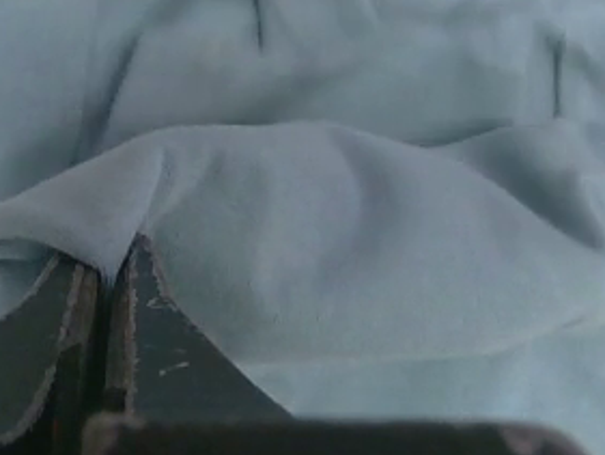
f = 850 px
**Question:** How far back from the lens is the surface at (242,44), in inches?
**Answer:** About 9.6 in.

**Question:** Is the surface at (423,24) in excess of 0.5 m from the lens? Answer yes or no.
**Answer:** no

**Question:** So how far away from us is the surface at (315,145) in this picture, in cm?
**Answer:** I'd estimate 20.3 cm.

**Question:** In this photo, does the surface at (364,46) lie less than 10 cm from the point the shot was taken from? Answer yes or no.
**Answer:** no

